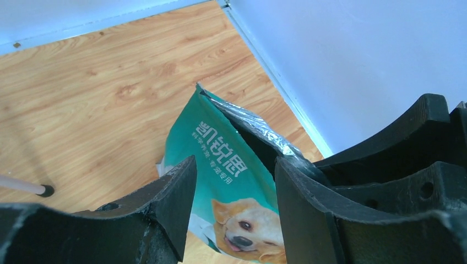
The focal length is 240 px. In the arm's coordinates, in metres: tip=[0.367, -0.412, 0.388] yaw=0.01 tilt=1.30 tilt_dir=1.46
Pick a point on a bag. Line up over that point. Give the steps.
Bag: at (219, 133)
Going straight down, the gripper lands at: (160, 207)
Offset right in the picture ≈ -0.002 m
Offset up in the picture ≈ 0.029 m
Picture right, in the arm's axes = (cos(yaw), sin(yaw)) = (cos(0.01), sin(0.01)) = (1.000, 0.010)
Picture up, in the arm's axes = (-sin(yaw), cos(yaw)) = (-0.010, 1.000)
Move = offset right · picture right + offset up · picture up = -0.002 · (1.000, 0.010) + 0.029 · (-0.010, 1.000) = (-0.002, 0.029) m
Goal = tip + move = (0.367, -0.412) + (-0.002, 0.029) = (0.365, -0.383) m
Length of the move = √((-0.002)² + 0.029²) = 0.029 m
Lined up before the move (within 0.02 m)? 0.029 ≥ 0.02, so no
